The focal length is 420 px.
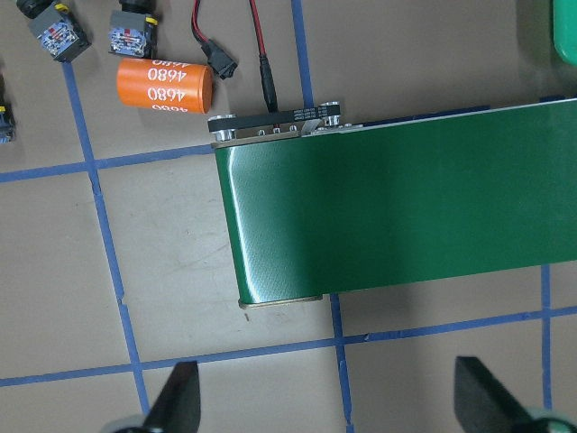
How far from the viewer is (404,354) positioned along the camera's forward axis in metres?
0.49

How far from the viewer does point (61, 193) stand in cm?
45.1

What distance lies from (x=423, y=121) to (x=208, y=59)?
217 millimetres

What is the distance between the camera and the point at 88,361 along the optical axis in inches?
19.34

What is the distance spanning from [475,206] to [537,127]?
87 mm

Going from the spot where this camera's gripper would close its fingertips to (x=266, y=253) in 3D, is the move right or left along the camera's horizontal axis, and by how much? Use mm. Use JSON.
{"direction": "left", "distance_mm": 35}

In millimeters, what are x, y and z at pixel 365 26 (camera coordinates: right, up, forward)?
(75, 192, 418)

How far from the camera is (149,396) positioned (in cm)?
50.1

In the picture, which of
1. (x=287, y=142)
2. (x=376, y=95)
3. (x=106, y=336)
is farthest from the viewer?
(x=106, y=336)

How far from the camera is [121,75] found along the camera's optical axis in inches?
15.29

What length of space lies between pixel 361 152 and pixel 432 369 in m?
0.29

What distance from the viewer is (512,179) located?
0.38 m

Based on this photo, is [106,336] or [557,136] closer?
[557,136]

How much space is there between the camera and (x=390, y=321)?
48.3cm

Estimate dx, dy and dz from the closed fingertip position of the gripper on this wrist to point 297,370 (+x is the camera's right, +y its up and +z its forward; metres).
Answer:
(-0.004, -0.122, 0.335)

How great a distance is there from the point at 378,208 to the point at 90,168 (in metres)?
0.30

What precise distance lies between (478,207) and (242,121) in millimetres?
229

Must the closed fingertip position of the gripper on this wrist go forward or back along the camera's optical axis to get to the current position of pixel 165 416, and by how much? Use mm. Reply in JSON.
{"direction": "back", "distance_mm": 48}

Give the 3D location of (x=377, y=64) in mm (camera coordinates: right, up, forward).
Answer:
(88, 157, 426)

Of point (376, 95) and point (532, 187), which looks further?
point (376, 95)

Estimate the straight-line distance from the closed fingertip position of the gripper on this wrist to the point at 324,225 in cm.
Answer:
23.2

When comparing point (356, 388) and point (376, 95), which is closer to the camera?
point (376, 95)

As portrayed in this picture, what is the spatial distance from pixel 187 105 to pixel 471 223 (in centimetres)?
28.7

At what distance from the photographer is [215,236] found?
18.17 inches

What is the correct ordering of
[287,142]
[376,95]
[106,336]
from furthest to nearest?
[106,336], [376,95], [287,142]

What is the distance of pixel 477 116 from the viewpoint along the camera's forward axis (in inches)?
14.46

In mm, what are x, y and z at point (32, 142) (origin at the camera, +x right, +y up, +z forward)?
(-274, 80, 441)
